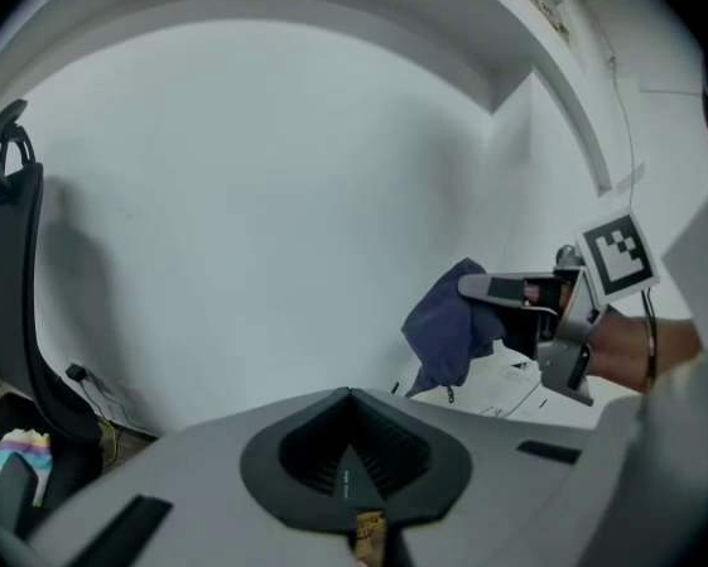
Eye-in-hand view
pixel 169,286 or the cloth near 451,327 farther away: pixel 169,286
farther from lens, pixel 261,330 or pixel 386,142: pixel 261,330
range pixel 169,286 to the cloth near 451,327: 0.498 m
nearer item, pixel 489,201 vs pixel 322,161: pixel 322,161
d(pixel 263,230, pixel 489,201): 0.472 m
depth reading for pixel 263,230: 0.316 m
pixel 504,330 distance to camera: 0.178 m
